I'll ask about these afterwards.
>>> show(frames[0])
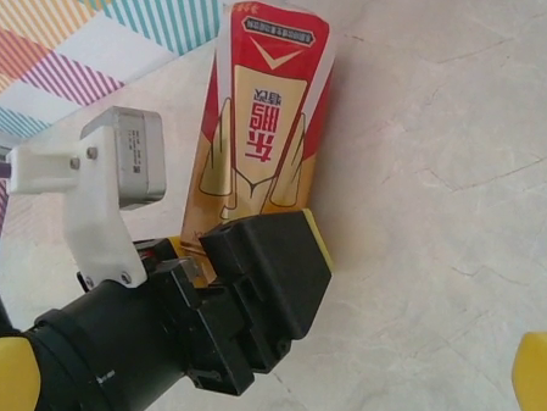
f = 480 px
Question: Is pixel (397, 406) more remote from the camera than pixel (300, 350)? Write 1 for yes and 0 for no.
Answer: 0

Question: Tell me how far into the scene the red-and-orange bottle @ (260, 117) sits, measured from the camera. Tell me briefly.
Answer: Somewhere near 9.6 in.

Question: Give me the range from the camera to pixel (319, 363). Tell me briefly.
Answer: Looks like 10.3 in.

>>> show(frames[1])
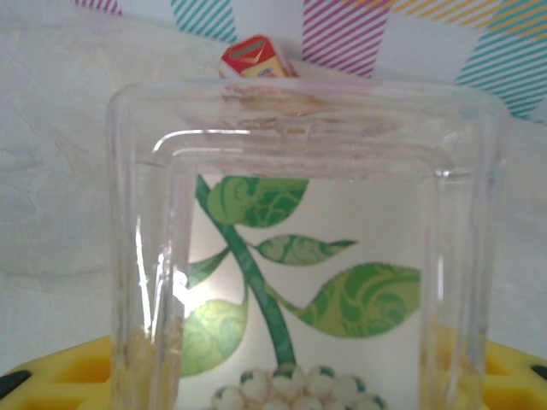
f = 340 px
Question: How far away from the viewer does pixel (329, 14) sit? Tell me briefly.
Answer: It's roughly 13.7 in from the lens.

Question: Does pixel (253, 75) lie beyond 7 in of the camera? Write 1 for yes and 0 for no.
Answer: 1

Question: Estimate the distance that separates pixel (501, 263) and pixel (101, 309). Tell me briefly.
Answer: Looks like 14.5 in.

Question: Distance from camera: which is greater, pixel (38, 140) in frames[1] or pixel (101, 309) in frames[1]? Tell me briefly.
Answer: Pixel (38, 140) in frames[1] is the more distant one.

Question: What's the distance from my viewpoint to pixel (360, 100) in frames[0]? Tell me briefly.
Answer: 10.9 in, roughly.

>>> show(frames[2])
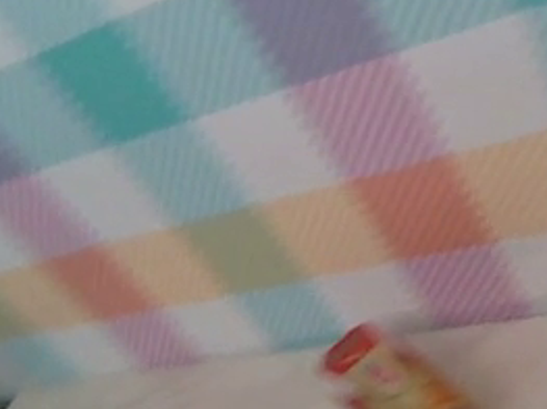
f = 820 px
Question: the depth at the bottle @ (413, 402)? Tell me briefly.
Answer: The bottle @ (413, 402) sits about 21.9 in away.

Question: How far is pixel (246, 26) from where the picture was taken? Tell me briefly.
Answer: The camera is 22.2 in from pixel (246, 26).

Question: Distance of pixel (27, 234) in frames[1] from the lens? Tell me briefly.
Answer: It's roughly 13.5 in from the lens.

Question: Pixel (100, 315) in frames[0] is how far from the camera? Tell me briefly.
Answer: Close to 7.5 in.

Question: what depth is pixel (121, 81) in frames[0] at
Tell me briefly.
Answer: It's about 19.0 in away.

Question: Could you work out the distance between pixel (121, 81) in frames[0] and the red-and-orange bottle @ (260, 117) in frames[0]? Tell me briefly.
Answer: Close to 11.5 in.

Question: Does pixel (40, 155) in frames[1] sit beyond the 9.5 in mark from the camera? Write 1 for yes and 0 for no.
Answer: 1

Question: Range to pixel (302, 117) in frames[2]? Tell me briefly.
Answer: Maybe 23.5 in.

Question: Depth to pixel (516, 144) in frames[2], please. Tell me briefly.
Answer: It's 21.7 in away.

